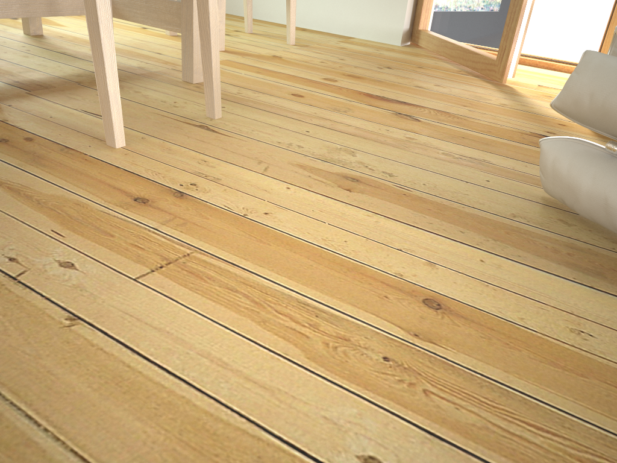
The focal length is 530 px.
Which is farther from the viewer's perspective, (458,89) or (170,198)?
(458,89)

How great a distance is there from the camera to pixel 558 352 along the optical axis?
0.67 metres

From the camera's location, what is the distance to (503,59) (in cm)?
209

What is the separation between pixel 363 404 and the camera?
1.84ft

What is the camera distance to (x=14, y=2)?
1628 mm

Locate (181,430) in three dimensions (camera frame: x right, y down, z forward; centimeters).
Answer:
(-12, 21, 51)

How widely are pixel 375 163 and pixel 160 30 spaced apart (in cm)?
177

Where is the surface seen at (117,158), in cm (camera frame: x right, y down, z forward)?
(-39, -12, 109)

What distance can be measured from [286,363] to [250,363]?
40mm

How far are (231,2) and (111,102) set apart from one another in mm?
2473

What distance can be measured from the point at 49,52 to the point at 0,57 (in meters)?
0.18

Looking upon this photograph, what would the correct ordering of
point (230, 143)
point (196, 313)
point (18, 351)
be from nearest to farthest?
point (18, 351)
point (196, 313)
point (230, 143)

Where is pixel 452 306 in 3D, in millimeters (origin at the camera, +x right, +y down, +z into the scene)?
(198, 126, 737)

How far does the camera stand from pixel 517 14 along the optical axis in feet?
6.57

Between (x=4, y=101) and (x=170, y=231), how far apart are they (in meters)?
0.81

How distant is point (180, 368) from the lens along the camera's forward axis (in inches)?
23.0

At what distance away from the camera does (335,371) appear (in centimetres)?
60

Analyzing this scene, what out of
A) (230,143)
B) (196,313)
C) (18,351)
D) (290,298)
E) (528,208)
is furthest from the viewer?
(230,143)

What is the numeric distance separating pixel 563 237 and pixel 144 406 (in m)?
0.77

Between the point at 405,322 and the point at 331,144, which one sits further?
the point at 331,144

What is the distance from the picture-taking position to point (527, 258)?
0.88 m

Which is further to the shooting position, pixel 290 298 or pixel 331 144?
pixel 331 144

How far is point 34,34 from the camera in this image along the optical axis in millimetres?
2150
